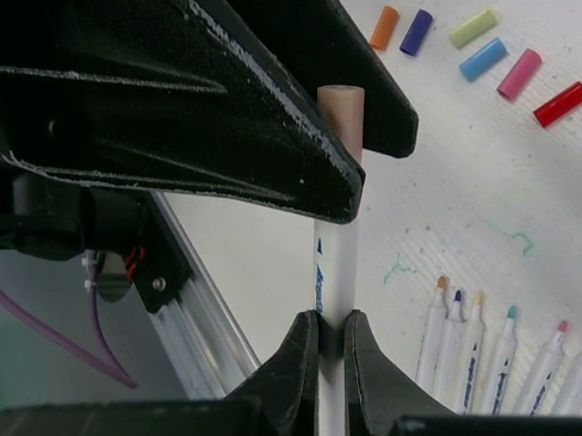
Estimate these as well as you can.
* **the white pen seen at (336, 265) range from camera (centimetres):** 13.0
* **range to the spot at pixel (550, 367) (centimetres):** 25.6
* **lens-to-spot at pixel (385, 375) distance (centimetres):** 9.1
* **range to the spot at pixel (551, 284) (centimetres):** 26.7
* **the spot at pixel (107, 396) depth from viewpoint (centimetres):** 54.0
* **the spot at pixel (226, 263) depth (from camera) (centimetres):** 44.9
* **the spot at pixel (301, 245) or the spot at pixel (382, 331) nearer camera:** spot at pixel (382, 331)
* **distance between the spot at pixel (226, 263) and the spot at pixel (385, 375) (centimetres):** 36.7
